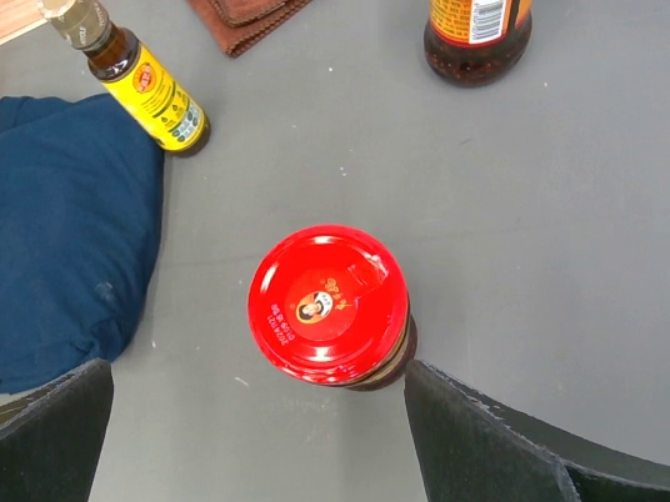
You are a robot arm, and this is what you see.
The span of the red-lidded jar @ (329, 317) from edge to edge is 6.5 cm.
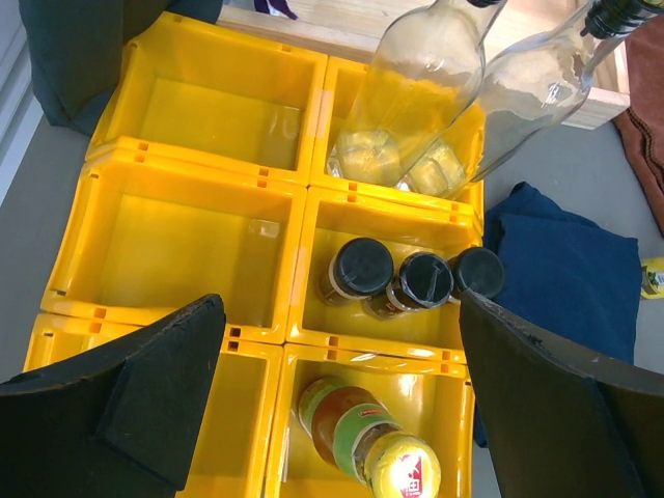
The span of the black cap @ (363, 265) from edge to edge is 4.1 cm.
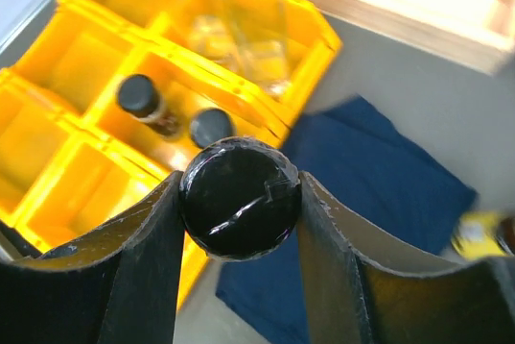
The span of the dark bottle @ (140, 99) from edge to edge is 3.2 cm.
